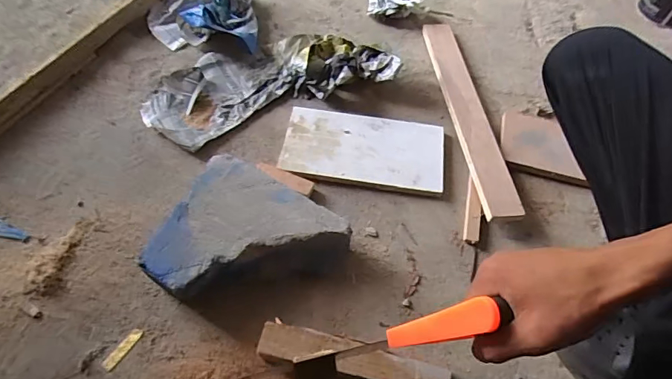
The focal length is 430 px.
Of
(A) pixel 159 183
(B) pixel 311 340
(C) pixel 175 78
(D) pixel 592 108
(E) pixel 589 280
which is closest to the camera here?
(E) pixel 589 280

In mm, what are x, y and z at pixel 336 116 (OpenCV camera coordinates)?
(1, -129, 761)

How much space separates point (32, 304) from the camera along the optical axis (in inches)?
23.36

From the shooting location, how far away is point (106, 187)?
0.689m

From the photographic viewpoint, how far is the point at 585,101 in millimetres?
467

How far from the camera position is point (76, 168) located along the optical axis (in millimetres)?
705

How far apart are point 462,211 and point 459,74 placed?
0.945ft

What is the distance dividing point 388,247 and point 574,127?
1.000 feet

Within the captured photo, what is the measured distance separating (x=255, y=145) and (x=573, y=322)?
1.903ft

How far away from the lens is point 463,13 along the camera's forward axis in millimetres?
949

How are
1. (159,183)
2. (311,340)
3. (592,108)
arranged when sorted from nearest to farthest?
(592,108)
(311,340)
(159,183)

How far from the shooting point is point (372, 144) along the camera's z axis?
29.00 inches

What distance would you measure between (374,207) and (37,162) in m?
0.550

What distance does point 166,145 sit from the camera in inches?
28.83

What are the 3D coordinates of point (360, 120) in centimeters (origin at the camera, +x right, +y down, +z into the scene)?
(4.3, -12.3, 76.3)

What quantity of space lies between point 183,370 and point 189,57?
0.571 m

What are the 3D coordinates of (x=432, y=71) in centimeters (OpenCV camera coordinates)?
(19.3, -23.6, 85.4)

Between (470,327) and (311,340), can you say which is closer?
(470,327)

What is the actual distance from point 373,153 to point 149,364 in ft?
1.480

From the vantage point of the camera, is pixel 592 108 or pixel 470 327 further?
pixel 592 108

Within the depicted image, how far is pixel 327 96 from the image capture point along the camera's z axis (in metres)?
0.788

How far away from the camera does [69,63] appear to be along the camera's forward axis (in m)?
0.798

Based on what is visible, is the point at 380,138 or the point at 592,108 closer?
the point at 592,108
